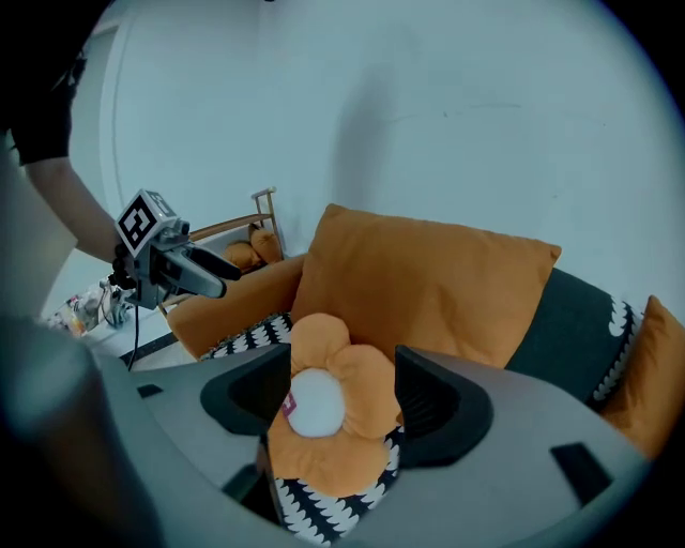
- What is the distance between the camera and the spot at (476, 155)? Round it.
- 0.21 m
- What is the distance between the camera and the spot at (328, 256)? Round it.
- 0.34 m
- What is the distance between the camera and the spot at (337, 419)? Round it.
- 0.19 m
- What is the distance between the camera and the spot at (295, 399)? Round it.
- 0.21 m
- What is the distance between the camera and the spot at (325, 315)? Round it.
- 0.30 m
- What is the distance between the camera and the spot at (206, 279)? Round it.
- 0.16 m
